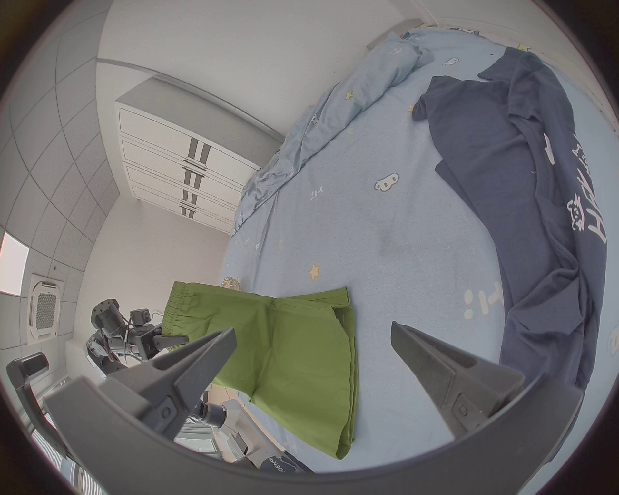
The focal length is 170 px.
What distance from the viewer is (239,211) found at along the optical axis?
1.20m

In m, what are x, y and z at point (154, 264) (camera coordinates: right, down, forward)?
(-2.980, 0.316, 2.513)

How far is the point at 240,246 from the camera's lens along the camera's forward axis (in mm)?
1022

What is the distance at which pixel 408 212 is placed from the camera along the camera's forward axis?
0.24 metres

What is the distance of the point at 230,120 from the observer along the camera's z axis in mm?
1239

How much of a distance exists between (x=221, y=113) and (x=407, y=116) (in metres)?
1.68

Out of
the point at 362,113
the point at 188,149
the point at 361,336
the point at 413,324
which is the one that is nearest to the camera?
the point at 413,324

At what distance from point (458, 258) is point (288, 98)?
1.72 m

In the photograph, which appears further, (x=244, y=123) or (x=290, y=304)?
(x=244, y=123)

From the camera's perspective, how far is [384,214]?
27.2cm

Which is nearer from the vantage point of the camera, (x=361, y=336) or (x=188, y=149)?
(x=361, y=336)

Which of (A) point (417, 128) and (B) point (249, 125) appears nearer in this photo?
(A) point (417, 128)

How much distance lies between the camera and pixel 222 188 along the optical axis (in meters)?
1.60

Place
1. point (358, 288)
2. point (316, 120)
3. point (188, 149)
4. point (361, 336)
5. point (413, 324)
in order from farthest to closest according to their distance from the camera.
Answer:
point (188, 149) > point (316, 120) > point (358, 288) > point (361, 336) > point (413, 324)

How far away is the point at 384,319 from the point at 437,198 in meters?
0.19

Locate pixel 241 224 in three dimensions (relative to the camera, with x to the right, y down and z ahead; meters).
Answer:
(-0.516, -0.182, 1.230)

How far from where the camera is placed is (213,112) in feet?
3.73

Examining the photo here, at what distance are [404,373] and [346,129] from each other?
0.65m

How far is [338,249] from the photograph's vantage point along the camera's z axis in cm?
33.6

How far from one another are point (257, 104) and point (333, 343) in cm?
185.7

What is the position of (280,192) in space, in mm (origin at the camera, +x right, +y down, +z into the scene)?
(-133, -256, 750)

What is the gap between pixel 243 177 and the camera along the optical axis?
1.46m

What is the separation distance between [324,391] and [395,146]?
476 mm
